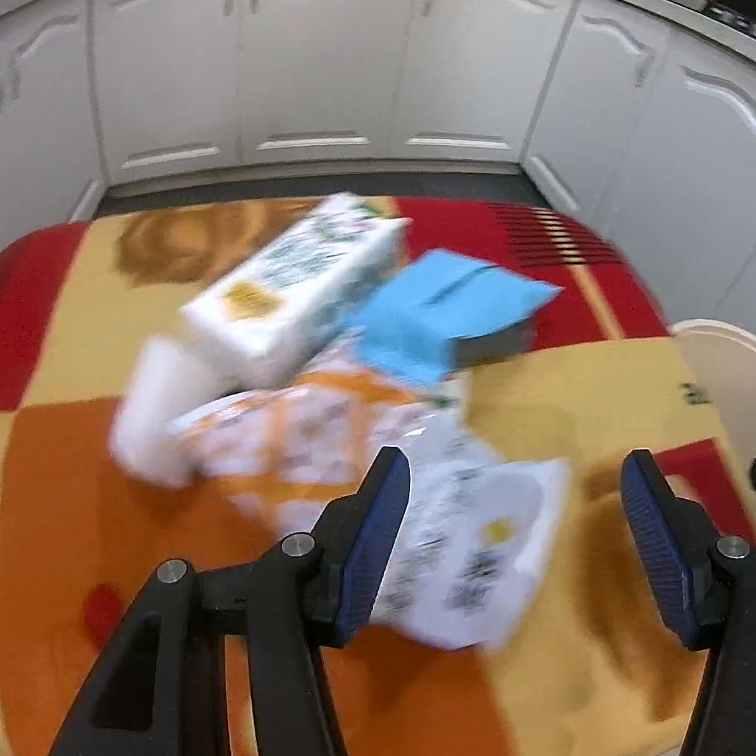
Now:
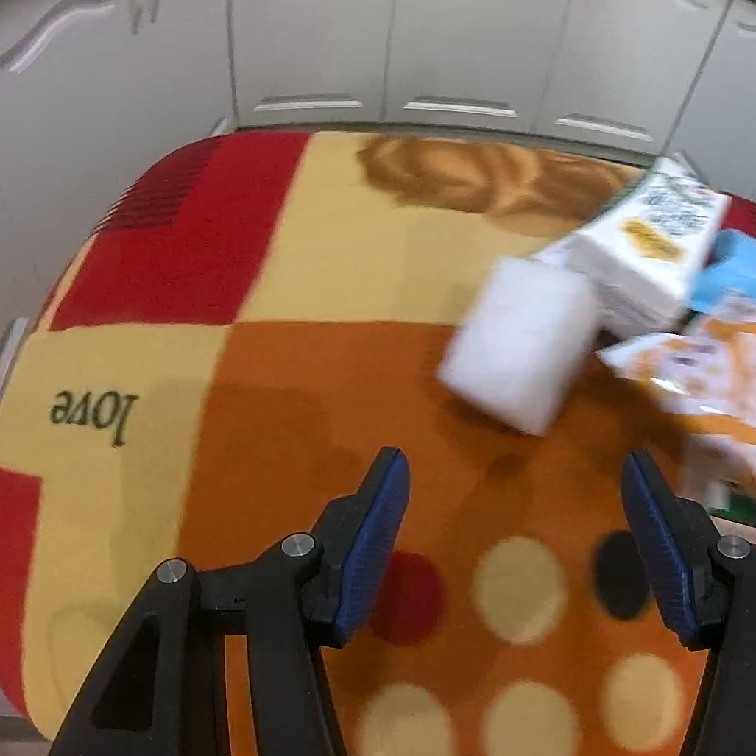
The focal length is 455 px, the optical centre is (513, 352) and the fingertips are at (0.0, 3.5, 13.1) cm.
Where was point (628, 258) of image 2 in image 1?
[215, 325]
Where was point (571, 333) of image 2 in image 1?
[178, 399]
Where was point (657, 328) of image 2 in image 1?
[254, 385]
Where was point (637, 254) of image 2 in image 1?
[228, 318]
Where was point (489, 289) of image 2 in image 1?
[138, 366]
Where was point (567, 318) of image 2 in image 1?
[169, 387]
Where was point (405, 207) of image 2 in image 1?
[138, 287]
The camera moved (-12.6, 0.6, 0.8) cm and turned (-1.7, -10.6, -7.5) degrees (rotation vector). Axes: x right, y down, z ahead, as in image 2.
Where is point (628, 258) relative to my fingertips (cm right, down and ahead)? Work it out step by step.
In image 1: (215, 325)
Lens distortion: too large to triangulate
Depth: about 16.1 cm
Right of the camera: about 4.2 cm
Down from the camera: about -3.4 cm
From the fingertips = (right, down, depth) - fingertips = (4.2, -3.4, 16.1) - (0.0, 3.5, 13.1) = (4.2, -6.9, 3.0) cm
Between the fingers? no
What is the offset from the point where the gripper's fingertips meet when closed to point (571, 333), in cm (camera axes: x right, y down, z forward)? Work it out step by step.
In image 1: (178, 399)
Lens distortion: too large to triangulate
Depth: about 16.1 cm
Right of the camera = (x - centre x) * depth / focal length = (571 - 513) * 16.1 / 455 = 2.1 cm
Down from the camera = (y - centre y) * depth / focal length = (333 - 352) * 16.1 / 455 = -0.7 cm
From the fingertips = (right, down, depth) - fingertips = (2.1, -0.7, 16.1) - (0.0, 3.5, 13.1) = (2.1, -4.2, 3.0) cm
Between the fingers? no
